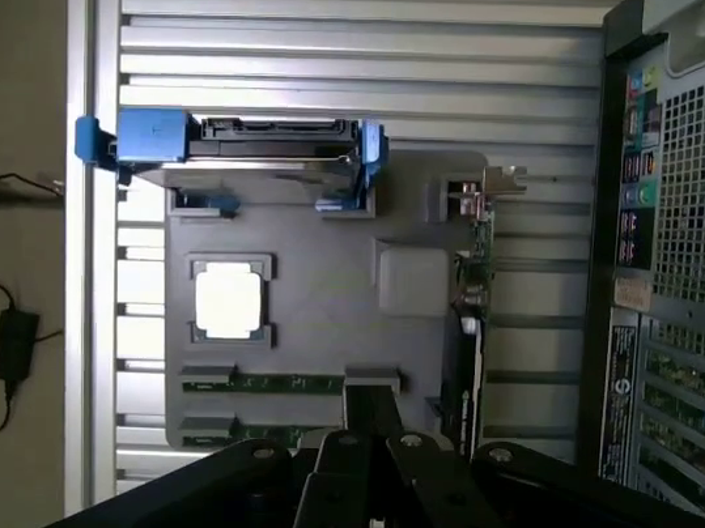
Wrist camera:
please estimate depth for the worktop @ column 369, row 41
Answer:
Approximately 34.5 cm.
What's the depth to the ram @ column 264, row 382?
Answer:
Approximately 34.0 cm.
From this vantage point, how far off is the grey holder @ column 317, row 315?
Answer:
Approximately 34.9 cm.
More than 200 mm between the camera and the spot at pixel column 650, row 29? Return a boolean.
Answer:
True
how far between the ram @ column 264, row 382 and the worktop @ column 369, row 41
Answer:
Approximately 23.9 cm.
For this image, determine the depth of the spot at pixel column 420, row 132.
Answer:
Approximately 35.0 cm.
